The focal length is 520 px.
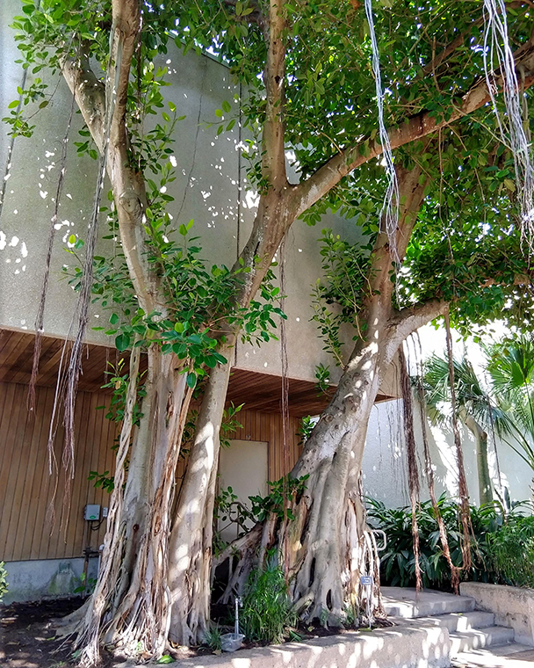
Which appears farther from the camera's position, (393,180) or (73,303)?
(73,303)

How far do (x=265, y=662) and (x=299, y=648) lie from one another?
333 millimetres

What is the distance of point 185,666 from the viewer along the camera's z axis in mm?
3125

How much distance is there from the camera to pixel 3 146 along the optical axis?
4.37 metres

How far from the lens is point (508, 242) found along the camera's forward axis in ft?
18.6

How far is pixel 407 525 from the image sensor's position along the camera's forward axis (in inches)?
273

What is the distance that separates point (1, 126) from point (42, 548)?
4.25m

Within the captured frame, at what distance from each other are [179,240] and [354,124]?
1980mm

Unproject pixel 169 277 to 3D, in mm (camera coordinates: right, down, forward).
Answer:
(-706, -412, 3789)

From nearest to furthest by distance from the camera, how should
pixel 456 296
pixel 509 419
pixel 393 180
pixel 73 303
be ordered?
1. pixel 393 180
2. pixel 73 303
3. pixel 456 296
4. pixel 509 419

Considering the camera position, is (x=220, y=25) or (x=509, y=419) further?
(x=509, y=419)

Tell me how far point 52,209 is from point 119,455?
2.24 metres

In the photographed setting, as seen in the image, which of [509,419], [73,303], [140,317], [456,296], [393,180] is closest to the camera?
[393,180]

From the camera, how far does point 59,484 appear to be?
5.97 meters

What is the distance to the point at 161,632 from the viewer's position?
3.37 meters

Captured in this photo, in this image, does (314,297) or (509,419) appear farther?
(509,419)

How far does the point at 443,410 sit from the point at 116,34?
8.29 metres

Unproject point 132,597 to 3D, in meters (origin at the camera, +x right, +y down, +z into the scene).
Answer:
(-0.92, 1.79, 3.54)

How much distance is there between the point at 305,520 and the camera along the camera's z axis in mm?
4719

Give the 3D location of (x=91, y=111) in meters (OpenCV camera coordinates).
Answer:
(-1.38, -1.75, 4.09)

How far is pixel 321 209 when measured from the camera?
569 centimetres

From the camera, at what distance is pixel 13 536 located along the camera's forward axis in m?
5.46

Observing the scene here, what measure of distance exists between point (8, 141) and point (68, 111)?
737 millimetres
